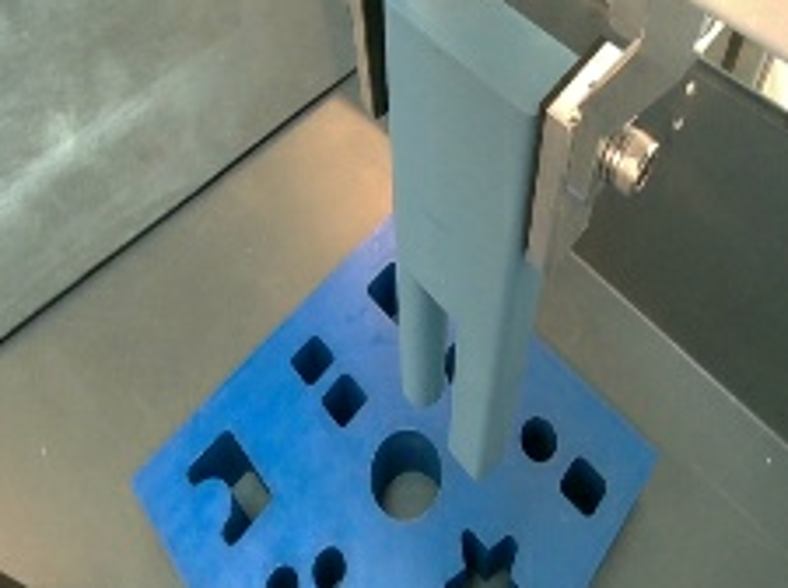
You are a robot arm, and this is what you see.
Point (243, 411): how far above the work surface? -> 4.8 cm
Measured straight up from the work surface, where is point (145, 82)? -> 5.9 cm
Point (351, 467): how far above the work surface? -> 4.8 cm
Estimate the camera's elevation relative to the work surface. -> 36.5 cm
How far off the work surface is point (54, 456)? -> 0.0 cm
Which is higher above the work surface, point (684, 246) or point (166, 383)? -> point (684, 246)
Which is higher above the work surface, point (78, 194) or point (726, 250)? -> point (726, 250)
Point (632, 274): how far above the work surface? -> 1.8 cm
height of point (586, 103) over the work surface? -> 29.6 cm
